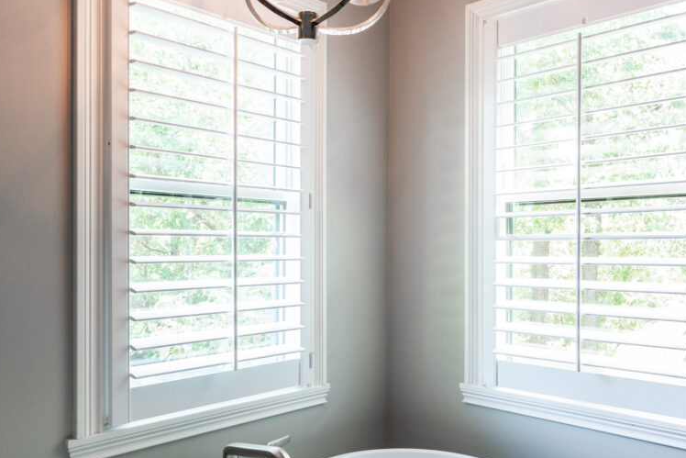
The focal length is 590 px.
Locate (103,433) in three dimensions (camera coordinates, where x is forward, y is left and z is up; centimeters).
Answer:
(163, 66, -57)

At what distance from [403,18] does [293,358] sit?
4.87ft

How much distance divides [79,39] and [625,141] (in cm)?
164

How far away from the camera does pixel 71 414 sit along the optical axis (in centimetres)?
159

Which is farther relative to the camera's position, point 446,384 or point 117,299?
point 446,384

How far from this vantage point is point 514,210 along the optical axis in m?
2.19

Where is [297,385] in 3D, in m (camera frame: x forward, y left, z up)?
(2.15, 0.17, -0.57)

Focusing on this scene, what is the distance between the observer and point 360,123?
244cm

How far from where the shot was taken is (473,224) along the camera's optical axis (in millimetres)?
2253

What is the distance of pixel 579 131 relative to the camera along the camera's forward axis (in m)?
1.93

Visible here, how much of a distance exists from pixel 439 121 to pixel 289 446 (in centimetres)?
138

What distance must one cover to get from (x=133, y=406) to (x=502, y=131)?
1.56 m

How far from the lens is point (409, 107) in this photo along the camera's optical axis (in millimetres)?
2499

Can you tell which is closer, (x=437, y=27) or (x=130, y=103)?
(x=130, y=103)

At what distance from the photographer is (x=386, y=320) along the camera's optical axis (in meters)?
2.55

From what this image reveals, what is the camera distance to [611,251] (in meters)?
1.89

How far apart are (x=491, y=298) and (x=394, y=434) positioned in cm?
78

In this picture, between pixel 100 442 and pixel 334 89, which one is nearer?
pixel 100 442

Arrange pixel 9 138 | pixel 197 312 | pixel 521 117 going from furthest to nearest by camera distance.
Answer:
pixel 521 117 → pixel 197 312 → pixel 9 138

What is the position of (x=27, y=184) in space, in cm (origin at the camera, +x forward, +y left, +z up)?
(152, 80, 11)

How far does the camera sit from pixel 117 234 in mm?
1659

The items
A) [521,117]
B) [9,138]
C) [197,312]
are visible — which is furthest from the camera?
[521,117]

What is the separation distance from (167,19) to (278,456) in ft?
4.27
